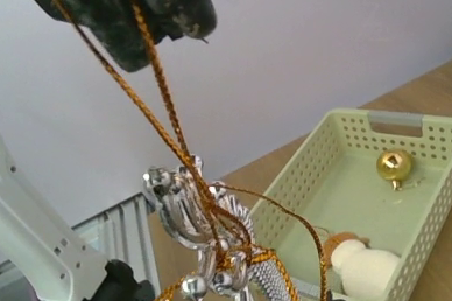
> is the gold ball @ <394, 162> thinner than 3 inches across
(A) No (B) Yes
B
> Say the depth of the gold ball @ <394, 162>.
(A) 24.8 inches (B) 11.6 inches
A
